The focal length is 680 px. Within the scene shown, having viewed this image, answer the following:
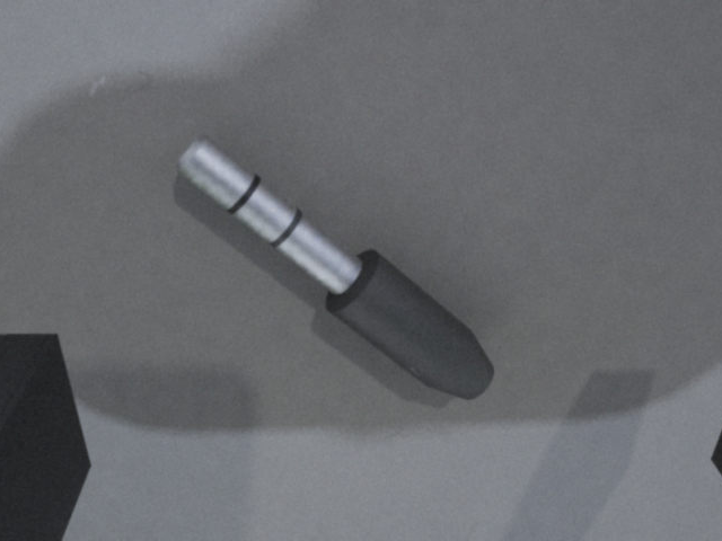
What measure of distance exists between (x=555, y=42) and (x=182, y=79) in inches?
1.96

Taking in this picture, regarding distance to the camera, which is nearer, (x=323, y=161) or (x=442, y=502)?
(x=323, y=161)

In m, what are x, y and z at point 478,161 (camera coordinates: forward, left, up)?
(0.098, -0.017, 0.016)

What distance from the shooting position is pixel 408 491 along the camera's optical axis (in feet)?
0.424

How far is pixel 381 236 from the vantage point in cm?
10.3

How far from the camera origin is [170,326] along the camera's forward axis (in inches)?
4.22

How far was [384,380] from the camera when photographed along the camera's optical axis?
0.116 m

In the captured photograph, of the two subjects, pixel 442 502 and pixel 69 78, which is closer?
pixel 69 78

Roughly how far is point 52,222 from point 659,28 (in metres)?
0.088

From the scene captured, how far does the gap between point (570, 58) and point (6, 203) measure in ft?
0.267

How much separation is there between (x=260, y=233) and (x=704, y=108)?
6.4 centimetres

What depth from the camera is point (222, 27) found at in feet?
0.283

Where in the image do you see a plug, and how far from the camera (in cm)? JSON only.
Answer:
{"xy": [351, 280], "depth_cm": 9.6}

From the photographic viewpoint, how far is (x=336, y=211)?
0.100 meters

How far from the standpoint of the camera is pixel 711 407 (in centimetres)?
12.4

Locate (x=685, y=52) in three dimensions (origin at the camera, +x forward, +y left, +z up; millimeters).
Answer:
(93, -43, 29)

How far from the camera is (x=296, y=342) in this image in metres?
0.111
